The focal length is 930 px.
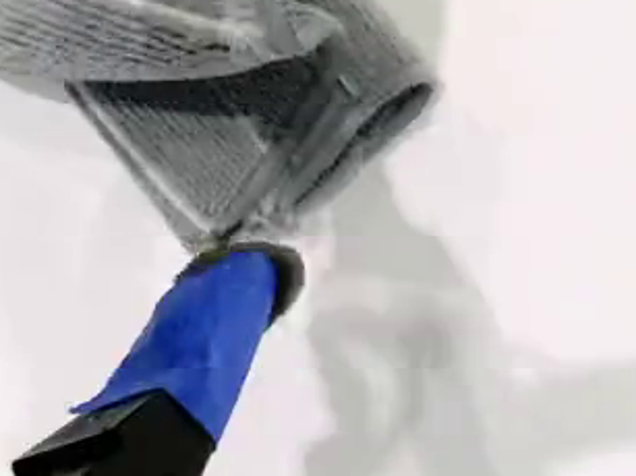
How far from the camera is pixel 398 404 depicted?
21.3 cm

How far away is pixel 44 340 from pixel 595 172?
140 millimetres

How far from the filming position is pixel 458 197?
0.200 meters

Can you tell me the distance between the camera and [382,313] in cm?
21.1

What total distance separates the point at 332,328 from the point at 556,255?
0.054 m

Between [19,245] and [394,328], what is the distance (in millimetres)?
99

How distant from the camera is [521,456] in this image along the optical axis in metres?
0.204

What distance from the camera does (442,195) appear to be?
20.1 cm

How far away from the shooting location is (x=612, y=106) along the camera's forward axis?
0.612 ft

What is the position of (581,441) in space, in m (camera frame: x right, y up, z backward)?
(0.055, -0.042, -0.198)

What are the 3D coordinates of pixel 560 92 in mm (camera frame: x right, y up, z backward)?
(50, 30, -190)

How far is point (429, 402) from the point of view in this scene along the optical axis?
0.691 ft

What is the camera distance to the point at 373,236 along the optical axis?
0.209 m

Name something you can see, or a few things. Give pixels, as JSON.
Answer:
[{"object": "towel", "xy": [204, 25]}]

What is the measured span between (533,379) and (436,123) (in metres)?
0.058
